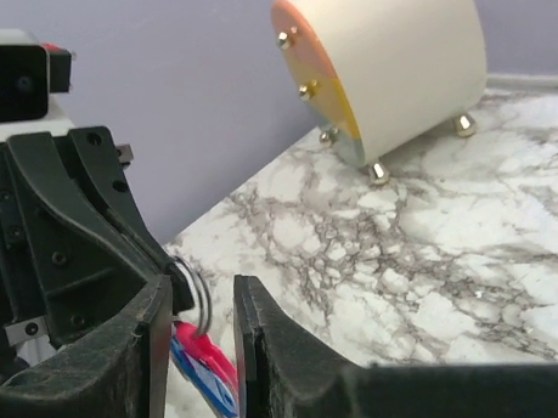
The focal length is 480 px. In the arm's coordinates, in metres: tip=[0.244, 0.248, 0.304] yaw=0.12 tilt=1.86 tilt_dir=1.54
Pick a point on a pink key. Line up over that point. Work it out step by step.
Pink key: at (213, 352)
Where the gripper would land: below the picture
Gap right in the picture: about -0.010 m
Gap up in the picture: about -0.002 m
Picture right, in the arm's axes = (cos(yaw), sin(yaw)) = (cos(0.12), sin(0.12)) = (0.993, 0.120)
Picture up, in the arm's axes = (-sin(yaw), cos(yaw)) = (-0.120, 0.993)
Move = gap right * picture right + gap up * picture up = -0.010 * (0.993, 0.120) + (-0.002) * (-0.120, 0.993) = (-0.010, -0.003) m
New position = tip + move = (0.244, 0.248) + (-0.010, -0.003) = (0.234, 0.245) m
Distance to move = sqrt((-0.010)^2 + (-0.003)^2) = 0.010 m
Lined up before moving (within 0.02 m)? 0.010 < 0.02, so yes
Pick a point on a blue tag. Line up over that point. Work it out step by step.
Blue tag: at (201, 376)
Where the gripper would land: below the picture
Gap right in the picture: about -0.019 m
Gap up in the picture: about -0.002 m
Picture right, in the arm's axes = (cos(yaw), sin(yaw)) = (cos(0.12), sin(0.12)) = (0.993, 0.120)
Picture up, in the arm's axes = (-sin(yaw), cos(yaw)) = (-0.120, 0.993)
Move = gap right * picture right + gap up * picture up = -0.019 * (0.993, 0.120) + (-0.002) * (-0.120, 0.993) = (-0.019, -0.004) m
New position = tip + move = (0.244, 0.248) + (-0.019, -0.004) = (0.225, 0.244) m
Distance to move = sqrt((-0.019)^2 + (-0.004)^2) = 0.019 m
Lined up before moving (within 0.02 m)? 0.019 < 0.02, so yes
